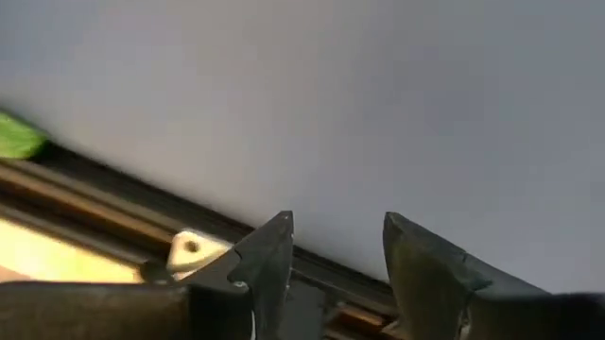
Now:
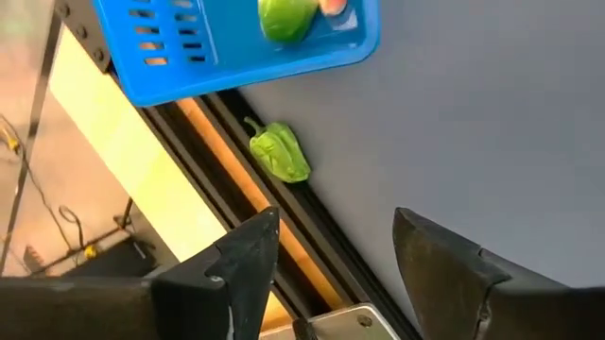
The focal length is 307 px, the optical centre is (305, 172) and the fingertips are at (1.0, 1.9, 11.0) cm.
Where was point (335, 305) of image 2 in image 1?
[161, 243]
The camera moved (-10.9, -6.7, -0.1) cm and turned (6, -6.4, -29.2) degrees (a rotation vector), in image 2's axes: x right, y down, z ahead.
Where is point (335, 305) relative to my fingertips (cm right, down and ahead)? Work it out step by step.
In image 1: (161, 243)
Lens distortion: small
Corrected for the turn = (161, 243) rotated by (-6, 6.4, 29.2) degrees = (174, 203)
Disparity in x = 174 − 335 = -161 px
Pixels from centre = 174 − 305 = -131 px
Depth = (focal length × move right − pixels from centre × move ahead) / disparity = (307 × (-10.9) − (-131) × (-0.1)) / (-161) = (-3346.3 − 13.1) / (-161) = -3359.4 / (-161) = 20.9 cm
Right of the camera = (x − centre x) × depth / focal length = (335 − 305) × 20.9 / 307 = 2.0 cm
Down from the camera = (y − centre y) × depth / focal length = (305 − 172) × 20.9 / 307 = 9.1 cm
From the fingertips = (right, down, depth) − fingertips = (2.0, 9.1, 20.9) − (1.0, 1.9, 11.0) = (1.0, 7.2, 9.9) cm
If I closed now, would that point be between the fingertips? no
